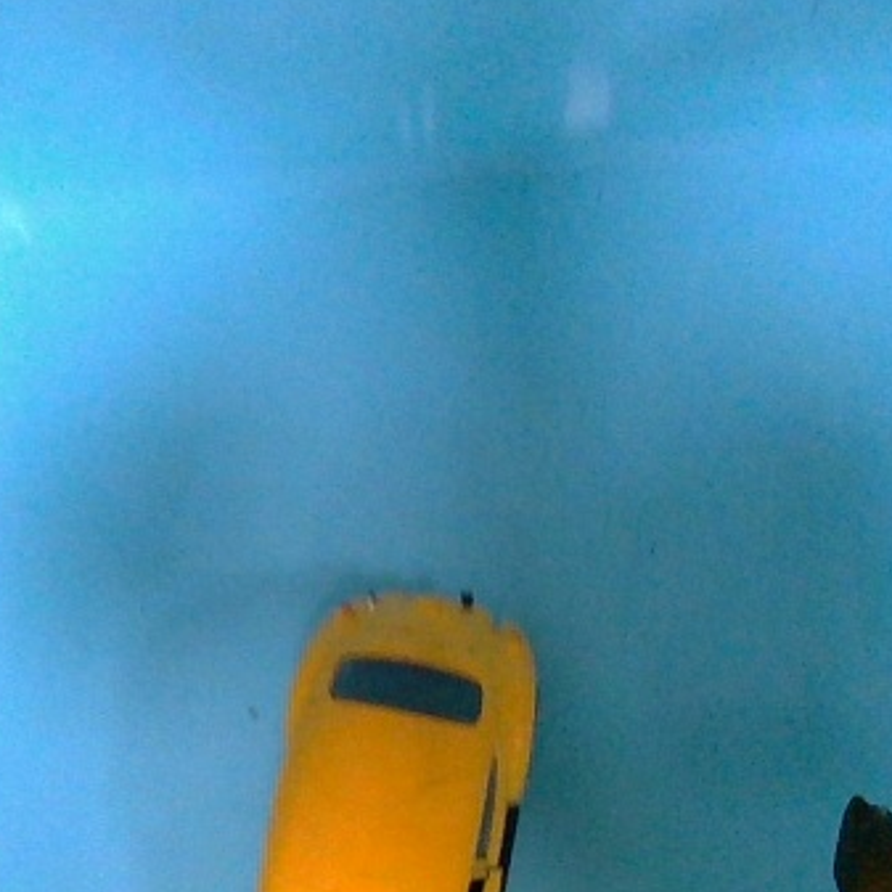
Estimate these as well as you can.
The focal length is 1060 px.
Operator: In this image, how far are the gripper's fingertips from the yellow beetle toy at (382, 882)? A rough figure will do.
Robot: 7 centimetres
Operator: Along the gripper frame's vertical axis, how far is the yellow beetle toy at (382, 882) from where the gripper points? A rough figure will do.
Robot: 6 centimetres down
